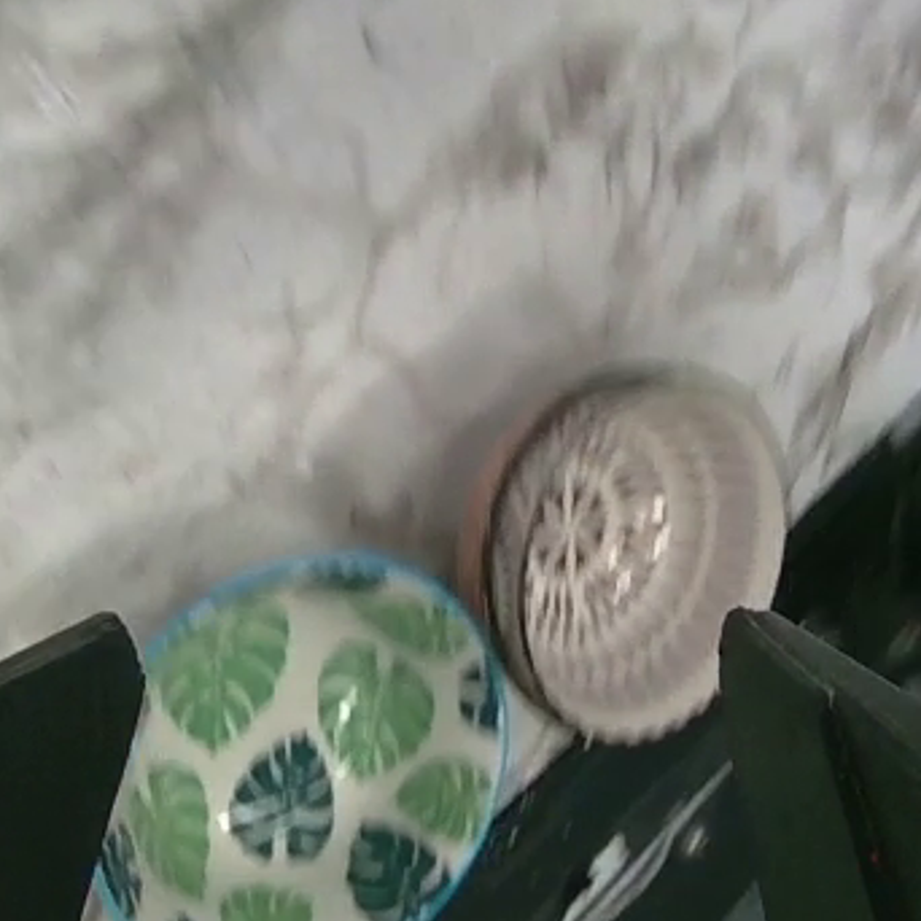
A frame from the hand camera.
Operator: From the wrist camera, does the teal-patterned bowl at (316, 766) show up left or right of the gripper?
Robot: Left.
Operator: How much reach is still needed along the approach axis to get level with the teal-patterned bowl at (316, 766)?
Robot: 7 cm.
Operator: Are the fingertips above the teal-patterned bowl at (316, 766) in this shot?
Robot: Yes.
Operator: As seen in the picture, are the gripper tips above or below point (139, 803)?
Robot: Above.
